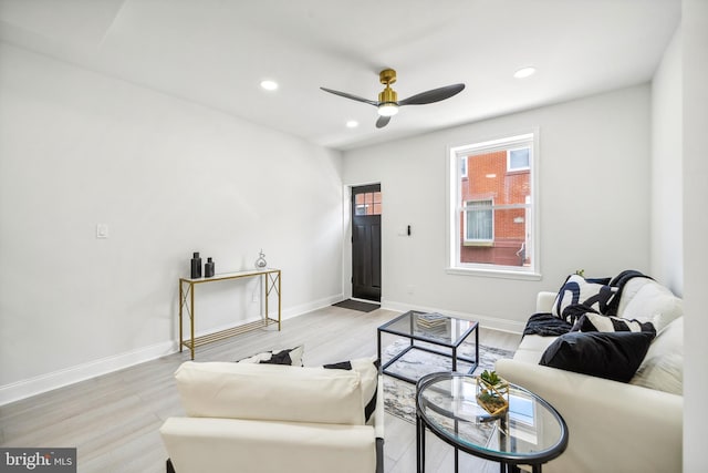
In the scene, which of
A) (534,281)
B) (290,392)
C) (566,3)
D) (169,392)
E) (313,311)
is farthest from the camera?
(313,311)

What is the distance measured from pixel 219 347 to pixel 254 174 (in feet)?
7.07

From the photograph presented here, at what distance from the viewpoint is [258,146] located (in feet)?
12.6

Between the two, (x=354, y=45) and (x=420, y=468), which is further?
(x=354, y=45)

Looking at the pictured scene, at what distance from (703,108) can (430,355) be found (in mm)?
2593

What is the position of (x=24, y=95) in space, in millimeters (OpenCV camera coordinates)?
(-2546, -1087, 2213)

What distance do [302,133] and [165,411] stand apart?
356 centimetres

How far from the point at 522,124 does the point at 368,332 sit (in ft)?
10.3

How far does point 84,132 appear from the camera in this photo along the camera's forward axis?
248 cm

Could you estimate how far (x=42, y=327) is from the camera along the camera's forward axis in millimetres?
2295

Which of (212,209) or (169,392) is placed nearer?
(169,392)

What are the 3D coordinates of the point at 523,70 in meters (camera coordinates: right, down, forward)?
(1.52, -1.48, 2.55)

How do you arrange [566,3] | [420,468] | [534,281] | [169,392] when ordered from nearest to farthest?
1. [420,468]
2. [566,3]
3. [169,392]
4. [534,281]

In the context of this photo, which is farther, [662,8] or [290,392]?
[662,8]

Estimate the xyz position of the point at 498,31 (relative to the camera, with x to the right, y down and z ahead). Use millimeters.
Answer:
(1037, -1470, 2055)

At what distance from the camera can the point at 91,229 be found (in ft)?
8.29

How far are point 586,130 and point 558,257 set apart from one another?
4.63ft

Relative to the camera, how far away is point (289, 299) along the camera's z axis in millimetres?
4270

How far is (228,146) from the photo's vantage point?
352 centimetres

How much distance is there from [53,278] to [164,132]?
1.64 meters

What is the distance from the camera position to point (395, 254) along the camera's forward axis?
4.60 metres

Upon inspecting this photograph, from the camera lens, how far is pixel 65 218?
2396mm

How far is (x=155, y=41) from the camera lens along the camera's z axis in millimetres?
2150
